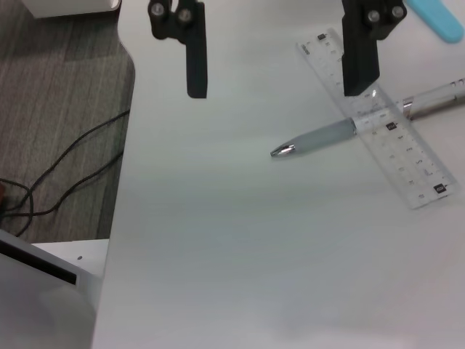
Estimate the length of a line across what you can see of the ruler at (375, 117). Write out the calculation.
Actual size ≈ 2.9 cm
Edges: (357, 132), (394, 103)
Size in pixels = √((394 − 357)² + (132 − 103)²) = 47 px
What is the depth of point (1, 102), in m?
1.416
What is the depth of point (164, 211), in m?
0.291
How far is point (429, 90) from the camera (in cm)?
28.7
